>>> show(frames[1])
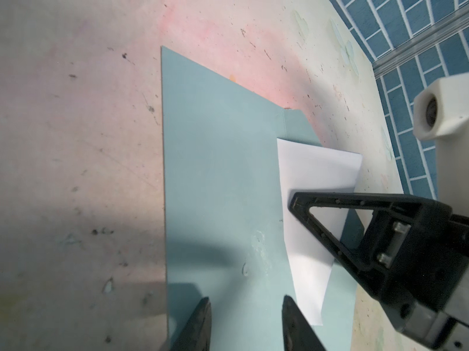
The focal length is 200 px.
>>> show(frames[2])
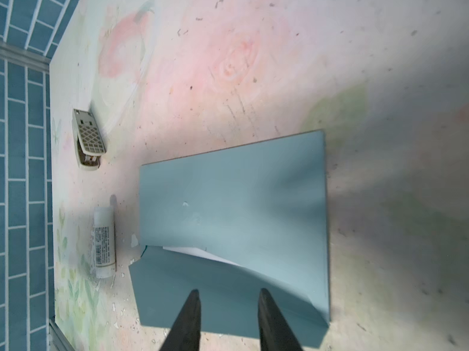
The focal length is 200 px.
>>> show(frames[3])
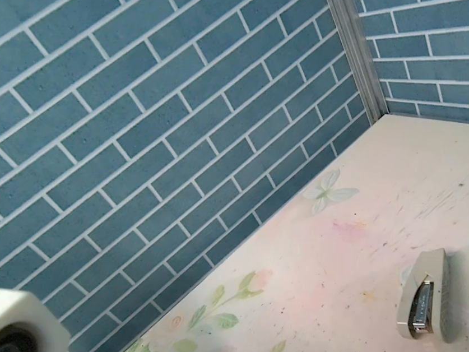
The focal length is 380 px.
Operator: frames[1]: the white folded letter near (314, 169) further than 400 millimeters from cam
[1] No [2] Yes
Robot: 1
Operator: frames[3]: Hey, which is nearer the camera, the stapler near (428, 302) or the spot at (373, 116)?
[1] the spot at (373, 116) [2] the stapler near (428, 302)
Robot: 2
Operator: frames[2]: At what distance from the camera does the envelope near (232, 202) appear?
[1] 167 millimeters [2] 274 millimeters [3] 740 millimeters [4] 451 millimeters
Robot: 1
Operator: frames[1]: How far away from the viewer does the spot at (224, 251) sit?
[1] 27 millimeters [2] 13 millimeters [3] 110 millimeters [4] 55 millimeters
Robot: 3
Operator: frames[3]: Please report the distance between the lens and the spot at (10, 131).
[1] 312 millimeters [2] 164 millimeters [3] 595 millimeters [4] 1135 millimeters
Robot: 3
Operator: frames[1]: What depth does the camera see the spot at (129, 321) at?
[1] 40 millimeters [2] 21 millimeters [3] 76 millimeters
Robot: 3
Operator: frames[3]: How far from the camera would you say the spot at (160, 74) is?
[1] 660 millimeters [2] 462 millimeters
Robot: 1
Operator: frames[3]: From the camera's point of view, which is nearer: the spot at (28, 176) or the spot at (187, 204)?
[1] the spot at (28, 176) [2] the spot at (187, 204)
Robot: 1
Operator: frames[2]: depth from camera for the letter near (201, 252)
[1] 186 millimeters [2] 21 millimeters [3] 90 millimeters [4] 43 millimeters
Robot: 1
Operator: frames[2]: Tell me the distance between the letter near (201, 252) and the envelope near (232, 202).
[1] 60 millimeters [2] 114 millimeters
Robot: 1
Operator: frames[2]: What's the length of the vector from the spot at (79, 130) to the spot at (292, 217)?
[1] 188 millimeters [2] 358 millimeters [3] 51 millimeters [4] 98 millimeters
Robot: 2
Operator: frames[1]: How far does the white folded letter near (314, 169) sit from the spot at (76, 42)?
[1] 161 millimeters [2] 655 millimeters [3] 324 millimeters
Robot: 1
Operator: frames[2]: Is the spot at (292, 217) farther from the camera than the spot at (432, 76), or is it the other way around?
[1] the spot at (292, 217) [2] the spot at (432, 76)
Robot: 1
